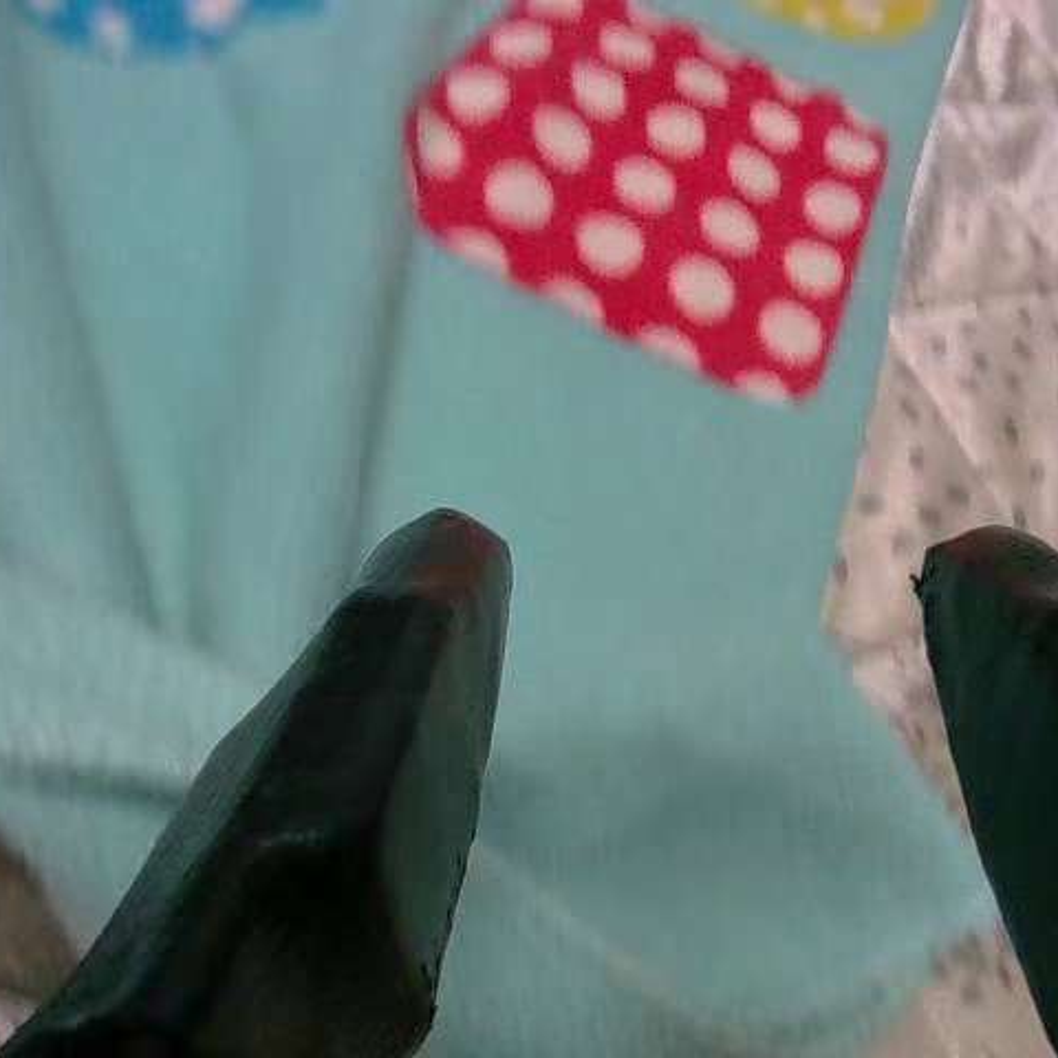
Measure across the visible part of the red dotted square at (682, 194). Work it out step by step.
Real span ~ 13.9 cm
Endpoints: (440, 78), (851, 276)
Span in pixels = sqrt((851 - 440)**2 + (276 - 78)**2) = 456 px
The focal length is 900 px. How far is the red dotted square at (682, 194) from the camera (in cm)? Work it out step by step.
Depth = focal length * real span / span in pixels = 900 * 13.9 / 456 = 27.4 cm
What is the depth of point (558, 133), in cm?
27.3
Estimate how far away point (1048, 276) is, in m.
0.33
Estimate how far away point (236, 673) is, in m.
0.16
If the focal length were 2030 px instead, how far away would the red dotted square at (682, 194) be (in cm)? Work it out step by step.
Depth = focal length * real span / span in pixels = 2030 * 13.9 / 456 = 61.9 cm
